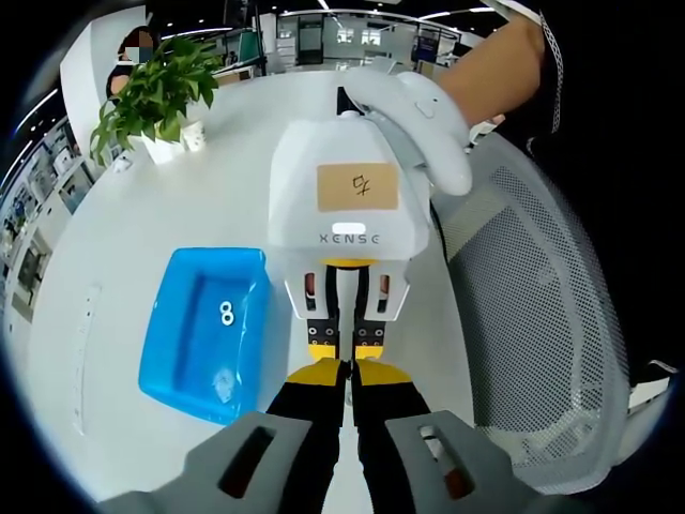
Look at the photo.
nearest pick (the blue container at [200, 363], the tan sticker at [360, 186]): tan sticker
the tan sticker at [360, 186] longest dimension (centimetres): 2.5
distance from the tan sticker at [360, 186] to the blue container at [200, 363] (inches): 9.4
